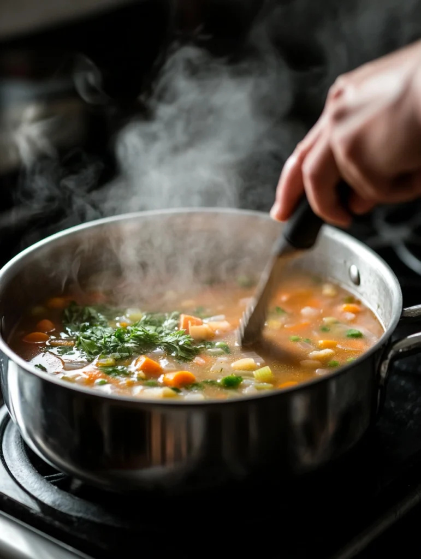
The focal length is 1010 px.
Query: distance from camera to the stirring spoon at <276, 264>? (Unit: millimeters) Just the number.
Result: 645
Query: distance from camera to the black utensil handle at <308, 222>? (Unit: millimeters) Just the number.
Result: 606
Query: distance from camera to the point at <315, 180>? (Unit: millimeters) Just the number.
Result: 553
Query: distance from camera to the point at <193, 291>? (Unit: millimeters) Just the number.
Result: 780
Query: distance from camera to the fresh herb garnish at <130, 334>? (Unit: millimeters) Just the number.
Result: 690
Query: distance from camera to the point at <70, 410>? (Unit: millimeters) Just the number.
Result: 548
